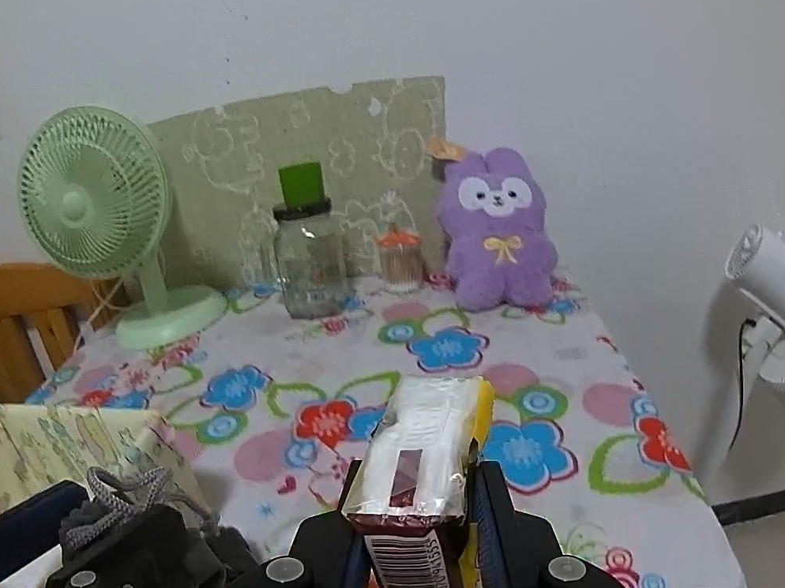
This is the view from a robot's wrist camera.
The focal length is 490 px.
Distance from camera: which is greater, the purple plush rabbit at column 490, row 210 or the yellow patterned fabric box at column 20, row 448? purple plush rabbit
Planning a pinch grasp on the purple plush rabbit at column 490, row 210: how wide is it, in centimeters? 12.0
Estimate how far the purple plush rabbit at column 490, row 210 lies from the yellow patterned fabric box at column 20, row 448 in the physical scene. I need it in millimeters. 551
